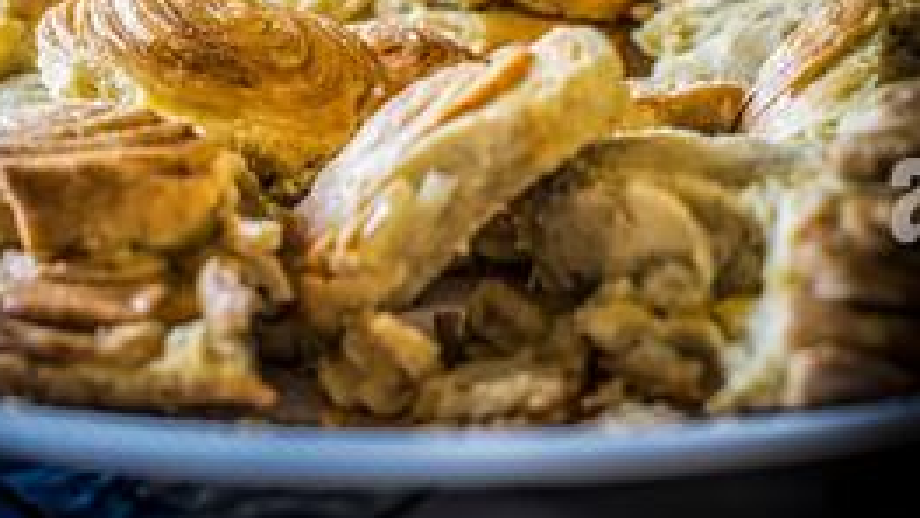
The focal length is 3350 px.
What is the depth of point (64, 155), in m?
0.753
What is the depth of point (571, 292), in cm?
76.3
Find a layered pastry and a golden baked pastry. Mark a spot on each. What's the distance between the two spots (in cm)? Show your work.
Layered pastry: pixel (215, 64), depth ≈ 80.4 cm
Golden baked pastry: pixel (61, 187), depth ≈ 74.6 cm
Offset in the image plane ≈ 3.8 cm
Depth offset = 80.4 − 74.6 = 5.8 cm
Total distance = √(offset in the image plane² + depth offset²) = √(3.8² + 5.8²) = 6.9 cm
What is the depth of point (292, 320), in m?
0.756
